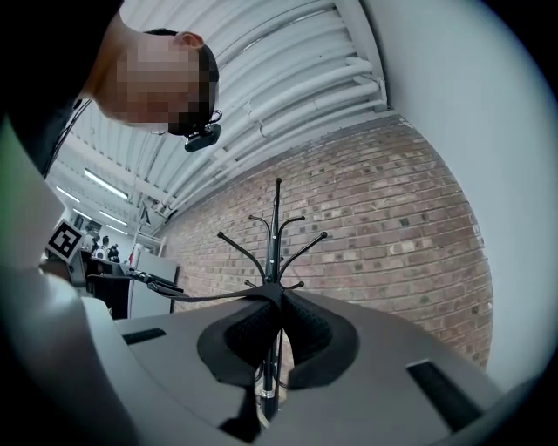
depth margin the point at (234, 192) over the point at (276, 212):
892 mm
the point at (346, 260) distance from lens:
571 mm
closer to viewer the point at (219, 109) vs the point at (346, 111):
the point at (346, 111)
the point at (181, 179) depth from viewpoint:
1525 mm
depth of the point at (173, 243):
2017 mm
